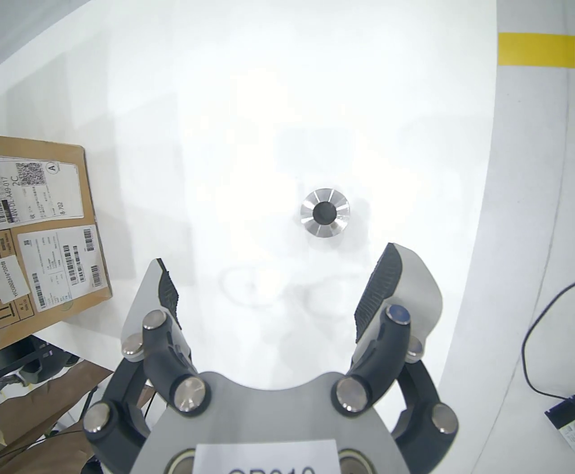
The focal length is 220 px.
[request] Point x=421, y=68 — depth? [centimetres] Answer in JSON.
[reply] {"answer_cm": 16.7}
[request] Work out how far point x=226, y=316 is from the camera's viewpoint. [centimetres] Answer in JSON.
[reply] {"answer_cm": 27.8}
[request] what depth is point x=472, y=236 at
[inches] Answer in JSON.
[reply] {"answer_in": 7.2}
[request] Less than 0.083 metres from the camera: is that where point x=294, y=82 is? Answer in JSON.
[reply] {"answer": false}
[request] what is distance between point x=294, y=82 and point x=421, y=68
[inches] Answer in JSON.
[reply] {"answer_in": 4.3}
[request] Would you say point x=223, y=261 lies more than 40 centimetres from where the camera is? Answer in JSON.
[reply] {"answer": false}
